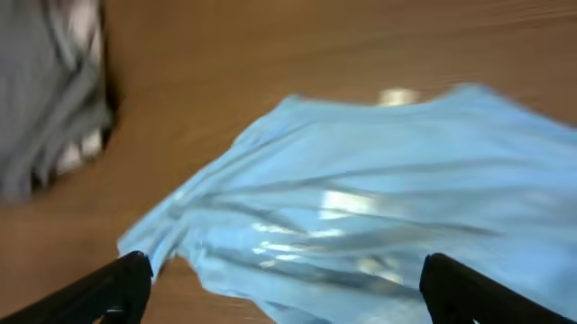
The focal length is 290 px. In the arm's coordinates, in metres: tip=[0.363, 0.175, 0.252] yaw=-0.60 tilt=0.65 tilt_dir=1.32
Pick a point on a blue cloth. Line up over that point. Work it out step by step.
Blue cloth: pixel (352, 188)
Spot straight below the gripper: (341, 229)
Gap right in the picture ≈ 0.013 m
Gap up in the picture ≈ 0.048 m
Picture right, in the arm's axes = (cos(yaw), sin(yaw)) = (cos(-0.60), sin(-0.60)) = (0.825, -0.565)
Picture up, in the arm's axes = (-sin(yaw), cos(yaw)) = (0.565, 0.825)
Move = gap right × picture right + gap up × picture up = 0.013 × (0.825, -0.565) + 0.048 × (0.565, 0.825) = (0.038, 0.032) m
Target = tip + move = (0.363, 0.175) + (0.038, 0.032) = (0.401, 0.207) m
Distance to move = √(0.038² + 0.032²) = 0.050 m
Lined up to begin with (within 0.02 m)? 0.050 ≥ 0.02, so no
